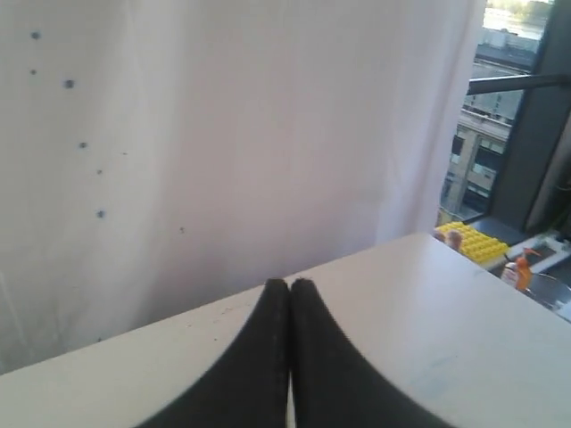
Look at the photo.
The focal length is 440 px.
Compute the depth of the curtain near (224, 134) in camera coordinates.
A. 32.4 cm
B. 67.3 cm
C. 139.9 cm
B. 67.3 cm
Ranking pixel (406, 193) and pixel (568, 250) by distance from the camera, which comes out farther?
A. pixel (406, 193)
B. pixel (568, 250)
B. pixel (568, 250)
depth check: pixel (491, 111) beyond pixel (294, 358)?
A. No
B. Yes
B. Yes
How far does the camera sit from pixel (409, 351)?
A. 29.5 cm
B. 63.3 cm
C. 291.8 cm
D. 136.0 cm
B. 63.3 cm
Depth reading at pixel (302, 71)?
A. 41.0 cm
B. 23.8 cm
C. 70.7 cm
C. 70.7 cm
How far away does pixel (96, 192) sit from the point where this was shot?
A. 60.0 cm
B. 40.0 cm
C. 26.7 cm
A. 60.0 cm
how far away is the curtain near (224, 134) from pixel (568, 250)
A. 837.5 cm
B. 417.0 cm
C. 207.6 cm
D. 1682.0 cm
C. 207.6 cm
